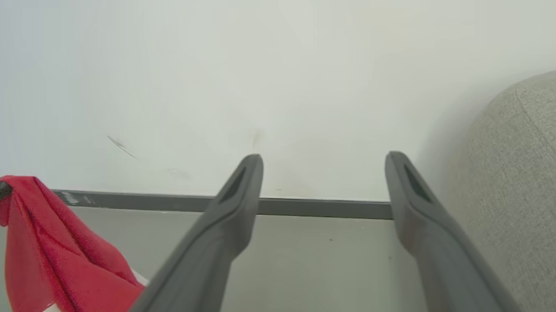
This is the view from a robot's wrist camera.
| greater camera distance (the spot at pixel column 441, row 226, the spot at pixel column 339, row 309) | The spot at pixel column 339, row 309. |
| deeper object, the spot at pixel column 218, row 254 vs the spot at pixel column 280, row 187 | The spot at pixel column 280, row 187. |
| estimated depth of the spot at pixel column 44, row 22 | 16.9 inches. |
| depth to the spot at pixel column 439, row 80 | 14.2 inches. |
